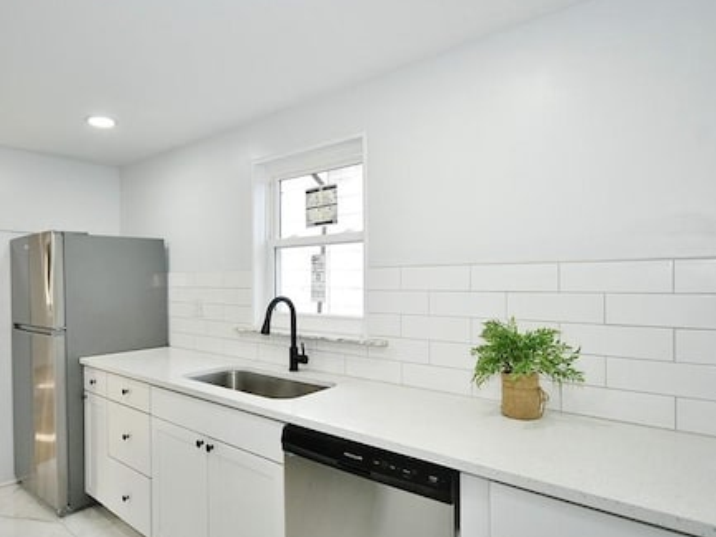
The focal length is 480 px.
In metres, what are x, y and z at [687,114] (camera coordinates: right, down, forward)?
(0.93, -0.44, 1.52)

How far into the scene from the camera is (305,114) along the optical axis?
243 cm

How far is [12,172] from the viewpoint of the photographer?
296cm

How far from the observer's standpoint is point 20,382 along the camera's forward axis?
2.87 metres

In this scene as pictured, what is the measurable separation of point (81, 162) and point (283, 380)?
93.1 inches

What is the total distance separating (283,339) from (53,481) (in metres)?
1.61

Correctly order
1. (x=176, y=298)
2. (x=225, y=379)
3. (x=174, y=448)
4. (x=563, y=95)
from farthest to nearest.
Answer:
(x=176, y=298)
(x=225, y=379)
(x=174, y=448)
(x=563, y=95)

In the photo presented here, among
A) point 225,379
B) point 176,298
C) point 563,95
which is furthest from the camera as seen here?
point 176,298

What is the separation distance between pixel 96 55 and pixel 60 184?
69.6 inches

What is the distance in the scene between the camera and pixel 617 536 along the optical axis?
42.0 inches

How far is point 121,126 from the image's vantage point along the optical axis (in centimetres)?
266

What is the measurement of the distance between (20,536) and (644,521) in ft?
9.36

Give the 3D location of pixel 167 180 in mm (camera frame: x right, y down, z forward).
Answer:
(-1311, -597, 3189)

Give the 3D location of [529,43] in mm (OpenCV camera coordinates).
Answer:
(589, -785, 1791)

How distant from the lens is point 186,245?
306 centimetres

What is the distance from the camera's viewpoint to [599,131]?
1654mm

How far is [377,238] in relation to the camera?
2.16 m

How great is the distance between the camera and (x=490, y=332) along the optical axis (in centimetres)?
162

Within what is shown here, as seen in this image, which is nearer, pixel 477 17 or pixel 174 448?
pixel 477 17

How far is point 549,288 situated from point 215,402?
4.29ft

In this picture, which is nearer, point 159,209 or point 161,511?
point 161,511

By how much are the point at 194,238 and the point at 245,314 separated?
0.69 metres

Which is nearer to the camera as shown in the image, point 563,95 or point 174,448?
point 563,95
